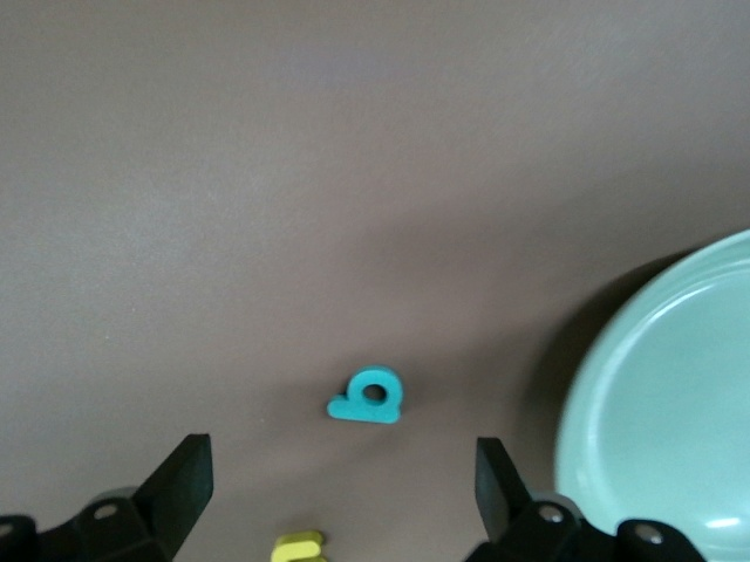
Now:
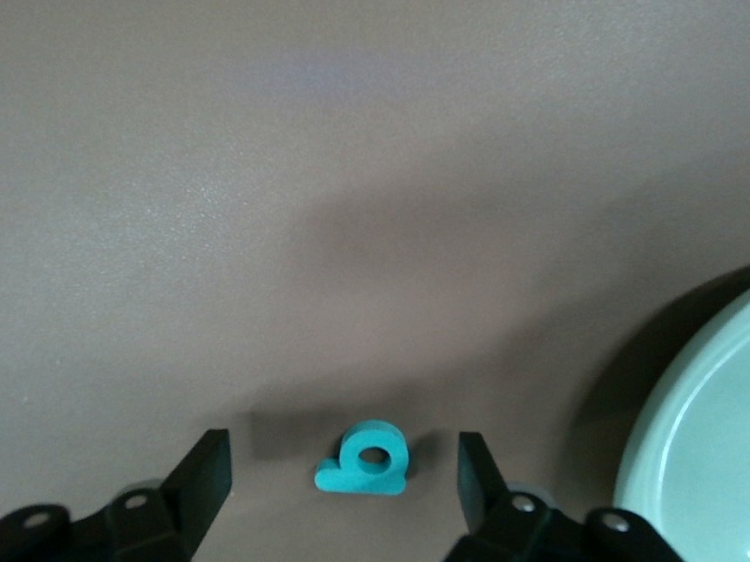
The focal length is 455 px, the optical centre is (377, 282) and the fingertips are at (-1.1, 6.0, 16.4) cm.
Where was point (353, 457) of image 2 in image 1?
[358, 392]
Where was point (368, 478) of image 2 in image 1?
[369, 409]
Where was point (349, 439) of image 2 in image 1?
[356, 378]
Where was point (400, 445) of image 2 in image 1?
[396, 384]
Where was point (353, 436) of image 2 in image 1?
[359, 375]
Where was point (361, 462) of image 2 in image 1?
[364, 396]
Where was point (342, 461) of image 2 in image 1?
[349, 395]
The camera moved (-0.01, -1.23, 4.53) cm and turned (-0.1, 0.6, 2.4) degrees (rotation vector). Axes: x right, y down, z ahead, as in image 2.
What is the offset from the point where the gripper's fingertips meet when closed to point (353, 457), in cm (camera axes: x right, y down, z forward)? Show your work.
Same point in image 1: (358, 392)
Lens distortion: small
Without the rotation = (358, 392) rotated by (0.1, -0.6, -2.4) degrees = (358, 392)
Parallax in y = 392 - 457 = -65 px
Pixels from centre = 392 - 282 = 110 px
Depth = (focal length · move down - pixels from centre · move ahead) / parallax = (455 · (-1.23) - 110 · 4.53) / (-65) = (-559.65 - 498.3) / (-65) = -1057.95 / (-65) = 16.3 cm
Right of the camera = (x - centre x) · depth / focal length = (353 - 377) · 16.3 / 455 = -0.9 cm
Down from the camera = (y - centre y) · depth / focal length = (457 - 282) · 16.3 / 455 = 6.3 cm
Offset = (right, down, depth) - fingertips = (-0.9, 6.3, 16.3) - (-1.1, 6.0, 16.4) = (0.2, 0.3, -0.1) cm
Between the fingers? yes
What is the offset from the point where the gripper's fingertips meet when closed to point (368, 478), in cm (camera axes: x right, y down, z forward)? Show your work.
Same point in image 1: (369, 409)
Lens distortion: small
Without the rotation = (369, 409) rotated by (0.1, -0.6, -2.4) degrees = (370, 408)
Parallax in y = 408 - 478 = -70 px
Pixels from centre = 408 - 282 = 126 px
Depth = (focal length · move down - pixels from centre · move ahead) / parallax = (455 · (-1.23) - 126 · 4.53) / (-70) = (-559.65 - 570.78) / (-70) = -1130.43 / (-70) = 16.1 cm
Right of the camera = (x - centre x) · depth / focal length = (368 - 377) · 16.1 / 455 = -0.3 cm
Down from the camera = (y - centre y) · depth / focal length = (478 - 282) · 16.1 / 455 = 6.9 cm
Offset = (right, down, depth) - fingertips = (-0.3, 6.9, 16.1) - (-1.1, 6.0, 16.4) = (0.8, 0.9, -0.3) cm
Between the fingers? yes
